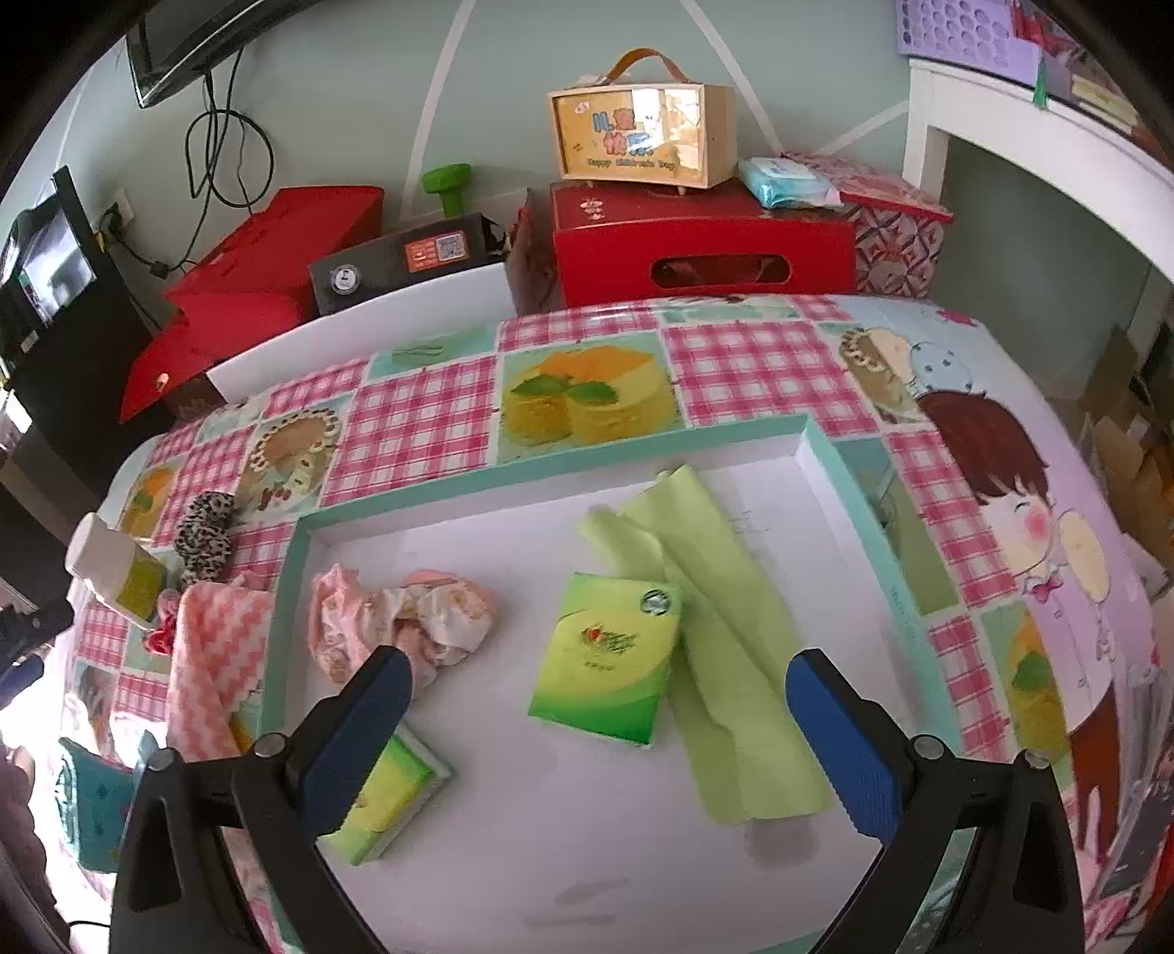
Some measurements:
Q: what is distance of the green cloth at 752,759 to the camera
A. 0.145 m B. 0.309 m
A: A
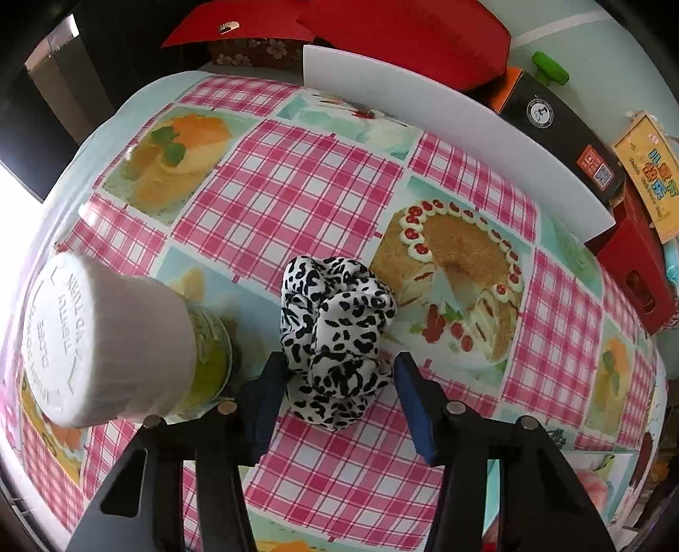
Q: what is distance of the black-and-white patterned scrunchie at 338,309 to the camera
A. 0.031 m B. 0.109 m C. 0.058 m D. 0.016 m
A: B
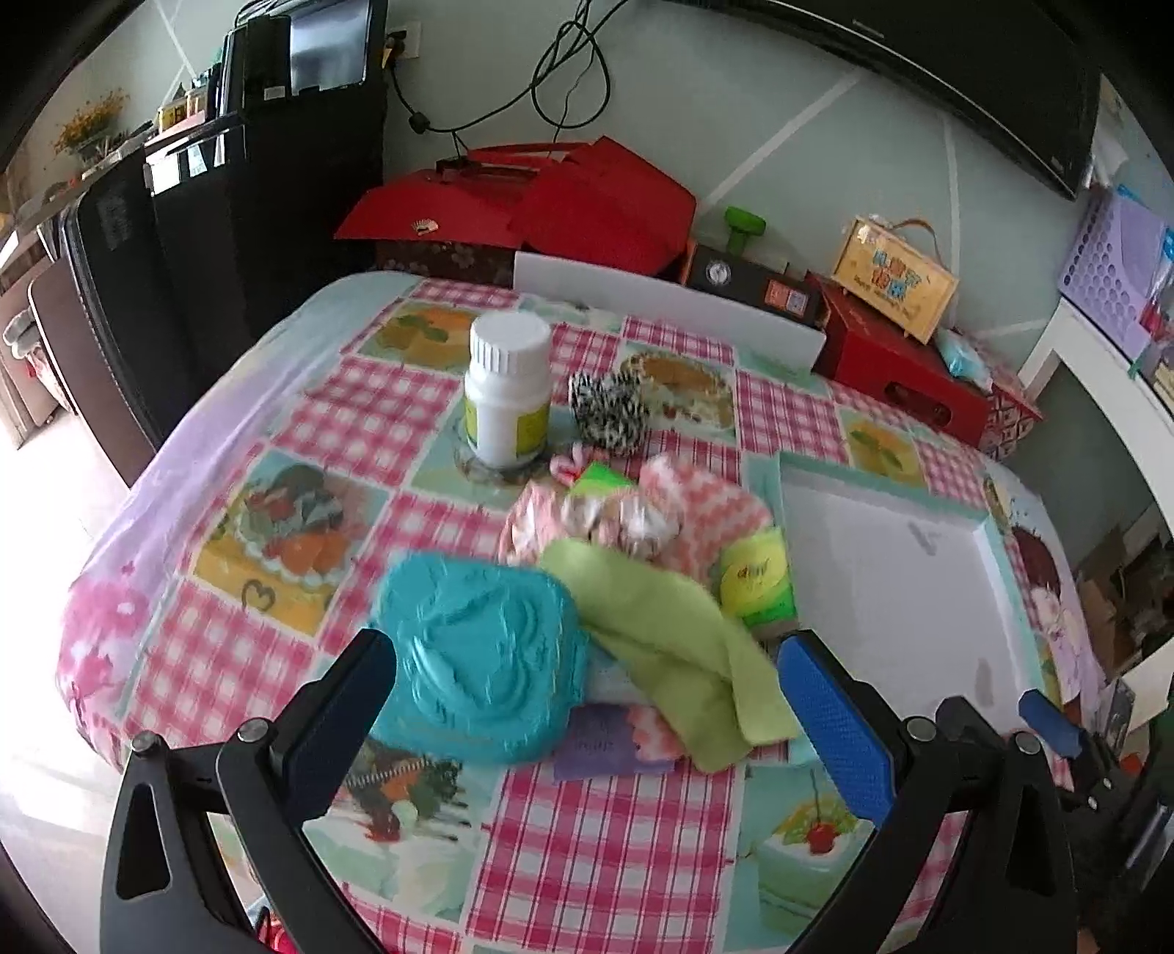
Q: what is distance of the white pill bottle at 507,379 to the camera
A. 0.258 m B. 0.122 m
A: A
